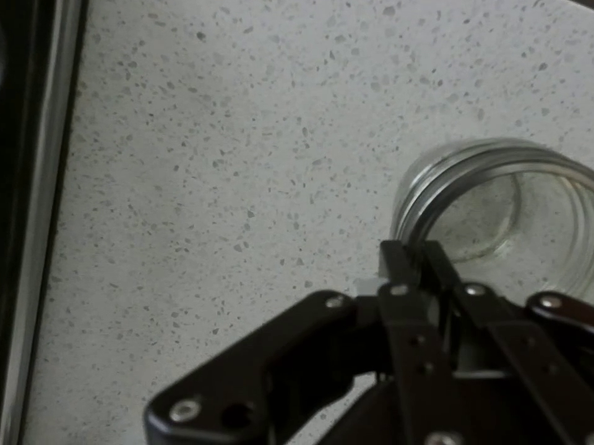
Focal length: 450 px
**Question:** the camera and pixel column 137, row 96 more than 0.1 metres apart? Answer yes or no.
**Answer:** yes

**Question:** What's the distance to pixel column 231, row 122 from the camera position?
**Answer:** about 22.8 centimetres

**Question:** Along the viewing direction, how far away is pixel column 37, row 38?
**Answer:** about 20.2 centimetres

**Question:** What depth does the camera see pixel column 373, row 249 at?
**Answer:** about 24.6 centimetres

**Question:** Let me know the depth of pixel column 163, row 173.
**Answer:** about 23.9 centimetres

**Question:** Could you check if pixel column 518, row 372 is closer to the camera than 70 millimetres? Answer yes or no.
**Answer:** no

